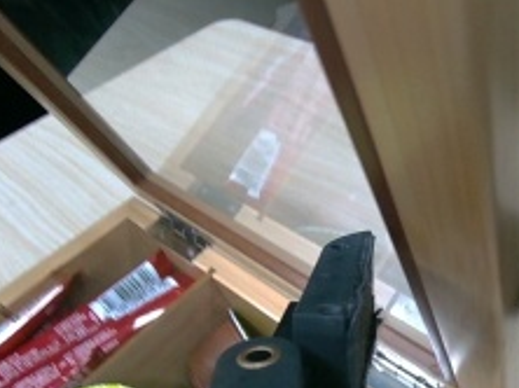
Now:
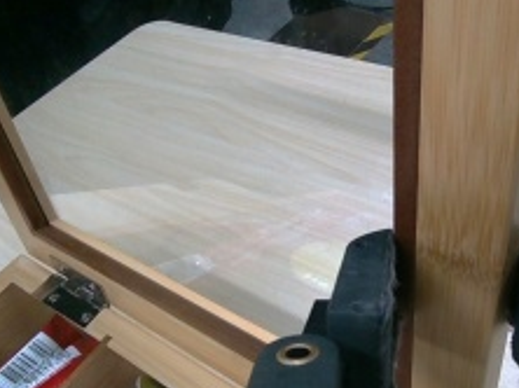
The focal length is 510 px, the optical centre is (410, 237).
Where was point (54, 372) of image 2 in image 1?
[158, 295]
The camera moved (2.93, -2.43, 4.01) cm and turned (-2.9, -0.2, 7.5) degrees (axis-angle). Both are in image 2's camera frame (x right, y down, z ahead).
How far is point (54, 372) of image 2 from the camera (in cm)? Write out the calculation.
In image 1: (158, 295)
Lens distortion: small
Without the rotation = (158, 295) rotated by (2.9, 0.2, -7.5) degrees = (170, 301)
Disparity in x = 170 - 54 = 116 px
Pixels from centre = 170 - 410 = -240 px
Depth = (focal length * move right - pixels from centre * move ahead) / disparity = (510 * 2.93 - (-240) * 4.01) / 116 = (1494.3 - (-962.4)) / 116 = 2456.7 / 116 = 21.2 cm
